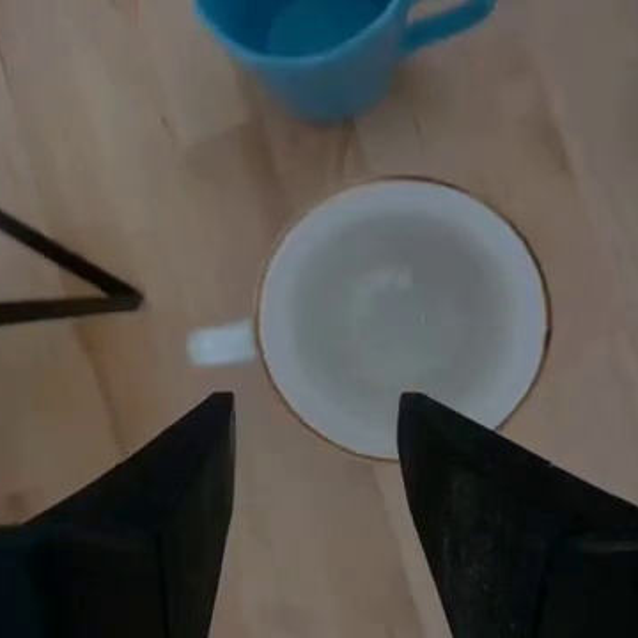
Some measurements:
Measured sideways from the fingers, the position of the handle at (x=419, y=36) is 2 in right.
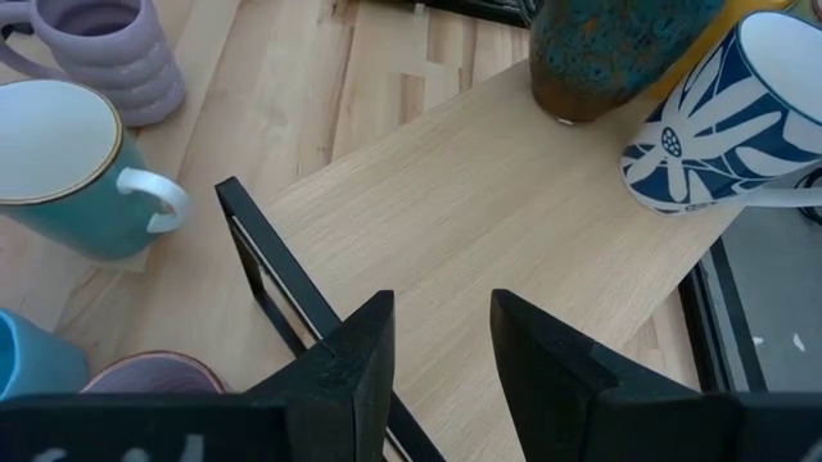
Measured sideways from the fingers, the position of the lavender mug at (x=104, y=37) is 10 in left.
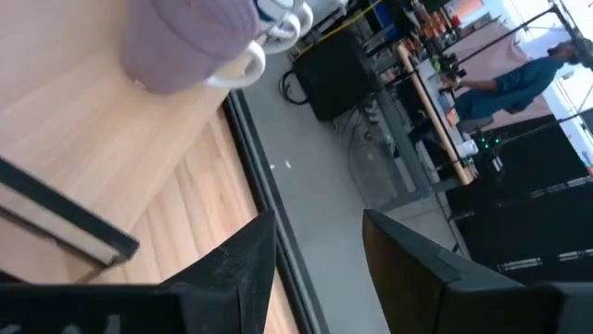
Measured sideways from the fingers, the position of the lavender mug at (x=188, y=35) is 3 in left.
